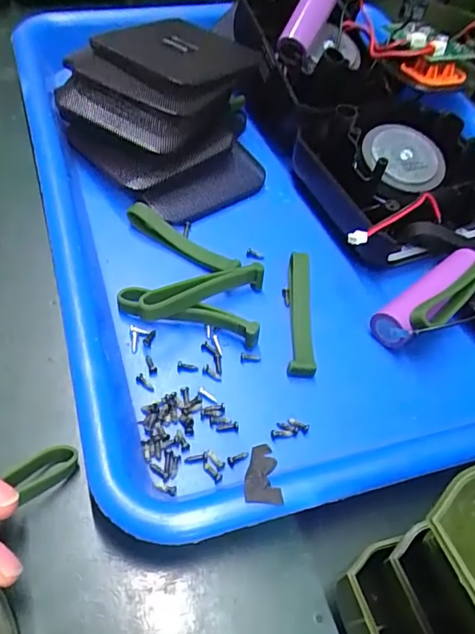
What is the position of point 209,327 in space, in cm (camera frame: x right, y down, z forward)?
(-1.3, 0.5, 22.7)

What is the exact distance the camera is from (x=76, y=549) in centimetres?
16.8

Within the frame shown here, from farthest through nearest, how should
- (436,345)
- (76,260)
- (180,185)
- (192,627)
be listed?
(180,185)
(436,345)
(76,260)
(192,627)

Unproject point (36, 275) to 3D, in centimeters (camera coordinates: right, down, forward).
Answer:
(-9.7, -2.0, 24.1)

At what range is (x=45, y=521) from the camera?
17.5 centimetres

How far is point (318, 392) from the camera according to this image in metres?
0.22

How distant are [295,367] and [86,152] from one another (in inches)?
6.44

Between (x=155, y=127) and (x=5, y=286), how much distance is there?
107mm

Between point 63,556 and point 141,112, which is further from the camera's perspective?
point 141,112

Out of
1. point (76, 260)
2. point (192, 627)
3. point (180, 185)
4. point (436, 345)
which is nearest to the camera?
point (192, 627)

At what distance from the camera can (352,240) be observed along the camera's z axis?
0.23 meters

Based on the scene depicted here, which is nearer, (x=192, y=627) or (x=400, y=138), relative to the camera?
(x=192, y=627)

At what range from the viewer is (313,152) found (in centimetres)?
29.5

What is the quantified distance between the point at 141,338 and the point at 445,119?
20.3 centimetres

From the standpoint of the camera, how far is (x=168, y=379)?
211 millimetres

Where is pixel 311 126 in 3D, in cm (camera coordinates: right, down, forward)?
(3.9, -10.3, 29.0)

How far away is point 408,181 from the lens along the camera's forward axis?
0.891ft

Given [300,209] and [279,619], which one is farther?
[300,209]

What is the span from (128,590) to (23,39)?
304 mm

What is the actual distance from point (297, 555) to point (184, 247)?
5.82 inches

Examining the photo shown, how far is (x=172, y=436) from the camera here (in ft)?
0.64

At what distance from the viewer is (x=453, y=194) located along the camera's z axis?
28.3 cm

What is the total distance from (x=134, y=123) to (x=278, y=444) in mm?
171
